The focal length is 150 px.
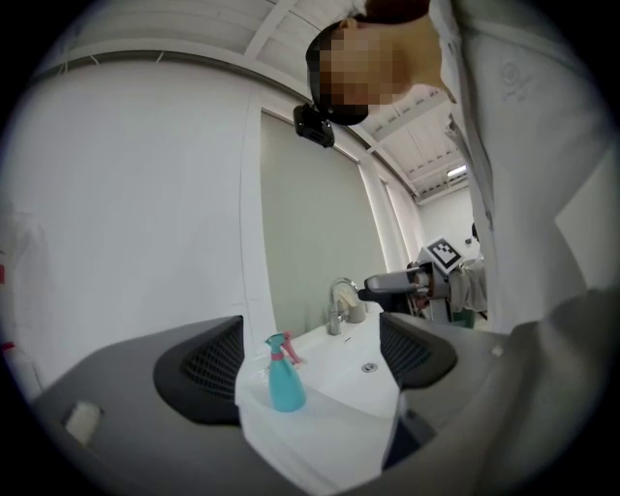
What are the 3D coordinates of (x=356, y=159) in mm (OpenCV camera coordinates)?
(641, -1267, 1868)

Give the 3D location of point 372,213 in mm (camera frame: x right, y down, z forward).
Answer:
(783, -434, 1768)

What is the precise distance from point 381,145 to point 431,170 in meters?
1.636

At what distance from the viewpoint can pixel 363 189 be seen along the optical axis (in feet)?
5.891

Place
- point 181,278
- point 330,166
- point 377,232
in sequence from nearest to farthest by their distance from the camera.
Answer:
point 181,278 < point 330,166 < point 377,232

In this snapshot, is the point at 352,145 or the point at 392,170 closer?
the point at 352,145

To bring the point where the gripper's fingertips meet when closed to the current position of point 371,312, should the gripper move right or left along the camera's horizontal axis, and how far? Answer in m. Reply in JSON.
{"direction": "right", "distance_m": 0.359}

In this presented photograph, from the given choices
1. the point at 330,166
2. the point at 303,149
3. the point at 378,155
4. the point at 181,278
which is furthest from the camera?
the point at 378,155

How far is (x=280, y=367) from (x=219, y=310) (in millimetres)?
280

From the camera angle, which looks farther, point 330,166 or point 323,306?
point 330,166

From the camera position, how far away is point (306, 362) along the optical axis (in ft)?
1.539

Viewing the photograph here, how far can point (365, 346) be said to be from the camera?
2.029 ft

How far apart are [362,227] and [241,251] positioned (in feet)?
4.192

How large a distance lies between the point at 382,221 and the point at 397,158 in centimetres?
154.2

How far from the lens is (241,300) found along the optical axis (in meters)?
0.466

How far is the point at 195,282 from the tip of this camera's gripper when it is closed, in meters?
0.473

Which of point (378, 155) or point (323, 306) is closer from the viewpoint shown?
point (323, 306)

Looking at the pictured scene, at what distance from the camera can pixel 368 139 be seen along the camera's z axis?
5.327ft

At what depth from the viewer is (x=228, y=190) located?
0.536 meters

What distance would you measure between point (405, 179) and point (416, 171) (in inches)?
14.72

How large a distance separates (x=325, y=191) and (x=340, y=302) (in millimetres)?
914

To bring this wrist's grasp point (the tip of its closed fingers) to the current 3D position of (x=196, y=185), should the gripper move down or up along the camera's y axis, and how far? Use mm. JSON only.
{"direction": "up", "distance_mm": 293}

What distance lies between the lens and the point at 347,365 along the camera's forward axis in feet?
1.662

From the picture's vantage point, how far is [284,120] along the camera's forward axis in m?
1.138

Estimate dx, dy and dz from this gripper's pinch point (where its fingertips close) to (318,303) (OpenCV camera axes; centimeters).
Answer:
(3.4, 29.2, 75.0)

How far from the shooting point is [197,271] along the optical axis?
40.0cm

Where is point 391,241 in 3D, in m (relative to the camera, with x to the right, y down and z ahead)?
(0.971, -0.068, 1.634)
